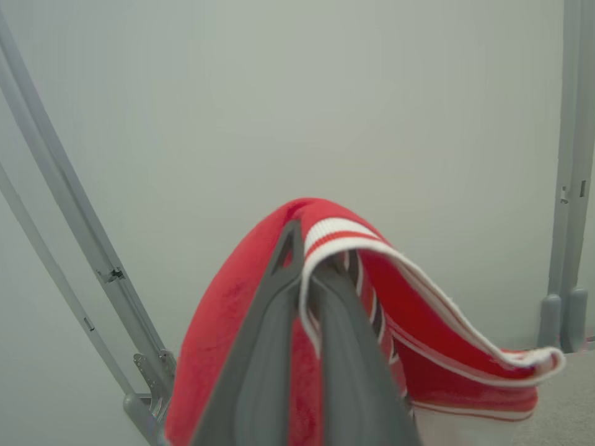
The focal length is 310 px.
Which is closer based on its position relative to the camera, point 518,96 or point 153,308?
point 518,96

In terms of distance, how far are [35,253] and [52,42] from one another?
0.396m

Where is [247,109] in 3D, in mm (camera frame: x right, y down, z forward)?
(-94, -216, 564)

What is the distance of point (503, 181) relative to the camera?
57.0cm

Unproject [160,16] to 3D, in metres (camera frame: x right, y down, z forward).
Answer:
(-0.241, -0.364, 0.507)

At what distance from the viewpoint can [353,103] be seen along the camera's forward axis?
54.2 centimetres

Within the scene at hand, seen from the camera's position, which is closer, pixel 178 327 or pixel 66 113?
pixel 66 113

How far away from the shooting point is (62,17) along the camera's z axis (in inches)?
20.36

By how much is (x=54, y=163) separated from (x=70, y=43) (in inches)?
9.31

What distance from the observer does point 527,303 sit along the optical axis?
0.668m

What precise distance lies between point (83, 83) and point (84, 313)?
460mm

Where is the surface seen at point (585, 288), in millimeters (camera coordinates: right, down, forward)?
(630, 144, 644)

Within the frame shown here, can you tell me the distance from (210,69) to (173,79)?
0.249 feet

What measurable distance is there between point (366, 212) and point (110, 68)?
0.571m

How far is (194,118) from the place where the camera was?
57.9 centimetres

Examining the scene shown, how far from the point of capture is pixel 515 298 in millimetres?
666

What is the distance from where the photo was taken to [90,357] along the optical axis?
60.2cm

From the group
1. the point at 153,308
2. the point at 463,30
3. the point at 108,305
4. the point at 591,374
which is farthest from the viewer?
the point at 153,308

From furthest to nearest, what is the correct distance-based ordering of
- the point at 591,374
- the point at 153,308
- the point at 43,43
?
the point at 153,308 → the point at 43,43 → the point at 591,374

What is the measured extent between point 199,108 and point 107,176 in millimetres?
264

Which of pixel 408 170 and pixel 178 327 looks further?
pixel 178 327

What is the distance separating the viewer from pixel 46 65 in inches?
21.89

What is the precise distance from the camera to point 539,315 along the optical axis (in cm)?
67.7
